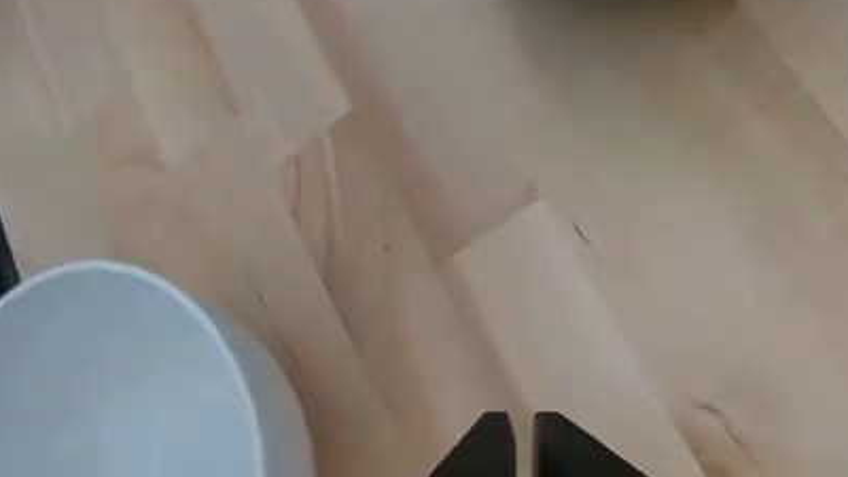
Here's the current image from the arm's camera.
Question: Tell me which way, left or right, the TCP should go for the white bowl at pixel (90,454).
Answer: left

Question: In the wrist camera, up or down from the end effector centerline, how far is the white bowl at pixel (90,454)? Report lengths in cm.
Answer: down by 9.1

Question: How far away along the pointing direction is the white bowl at pixel (90,454) from the gripper fingertips? Report lengths in cm. Leave out the unit.
Answer: 14.3

